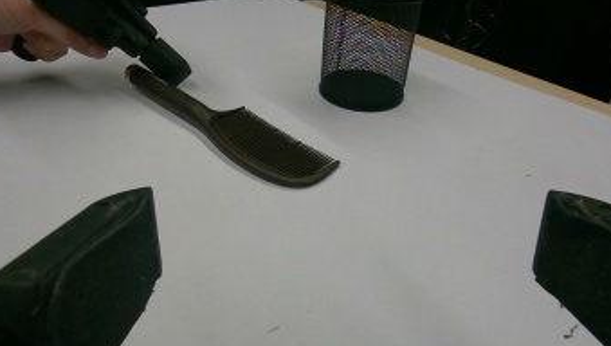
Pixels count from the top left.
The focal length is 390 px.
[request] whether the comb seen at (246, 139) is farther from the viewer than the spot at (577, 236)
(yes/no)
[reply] Yes.
